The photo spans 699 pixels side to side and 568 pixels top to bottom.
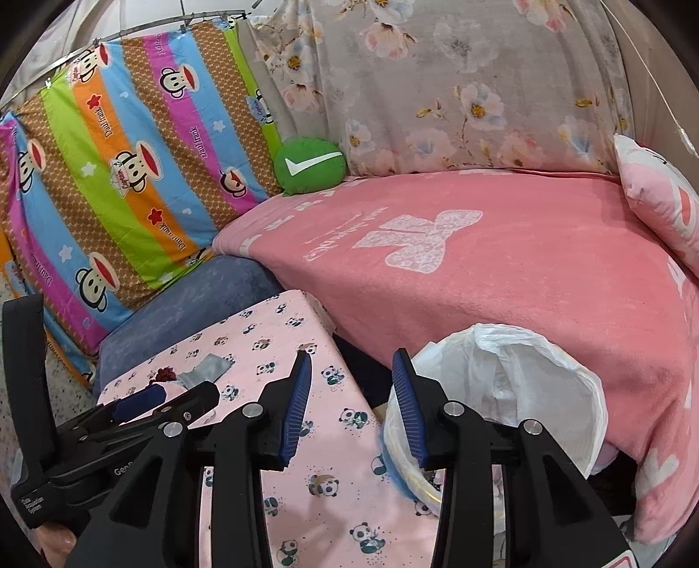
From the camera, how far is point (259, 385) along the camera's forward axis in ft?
1.260

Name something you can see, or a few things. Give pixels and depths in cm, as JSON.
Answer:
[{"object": "pink blanket", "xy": [503, 271], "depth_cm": 37.2}, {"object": "bag-lined bin", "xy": [516, 385], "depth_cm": 31.6}]

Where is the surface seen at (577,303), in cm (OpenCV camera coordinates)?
(30.4, 1.2, 26.9)

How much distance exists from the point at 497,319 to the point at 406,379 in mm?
283

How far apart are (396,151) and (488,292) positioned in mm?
875

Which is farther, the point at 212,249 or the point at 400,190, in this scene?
the point at 212,249

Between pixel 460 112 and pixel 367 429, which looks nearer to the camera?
pixel 367 429

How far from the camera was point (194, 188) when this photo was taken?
35.90 inches

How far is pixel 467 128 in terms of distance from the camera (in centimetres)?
72.8

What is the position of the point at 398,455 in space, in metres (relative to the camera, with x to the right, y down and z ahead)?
(0.043, 0.146, 0.213)

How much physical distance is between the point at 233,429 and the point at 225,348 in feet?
1.553

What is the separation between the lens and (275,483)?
9.63 inches

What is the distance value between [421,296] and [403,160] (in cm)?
82.7

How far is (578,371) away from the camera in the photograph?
0.734 feet

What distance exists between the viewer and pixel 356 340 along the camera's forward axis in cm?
61.2

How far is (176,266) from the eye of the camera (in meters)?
0.952

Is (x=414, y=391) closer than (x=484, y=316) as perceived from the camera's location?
Yes

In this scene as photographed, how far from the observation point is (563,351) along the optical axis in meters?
0.253
